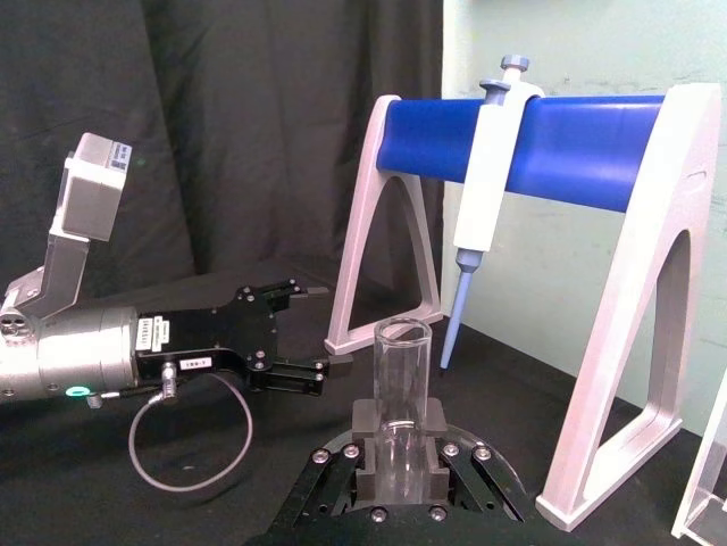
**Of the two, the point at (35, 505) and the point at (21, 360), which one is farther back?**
point at (35, 505)

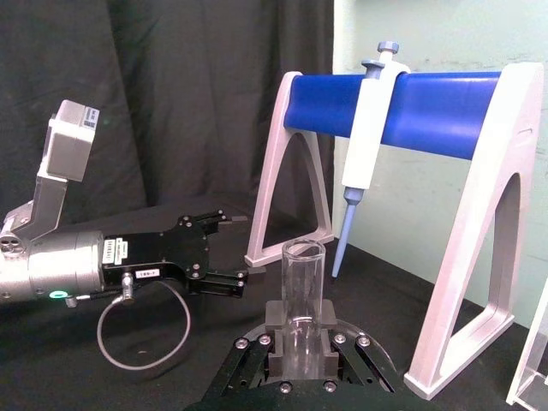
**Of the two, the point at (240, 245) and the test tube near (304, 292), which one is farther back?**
point at (240, 245)

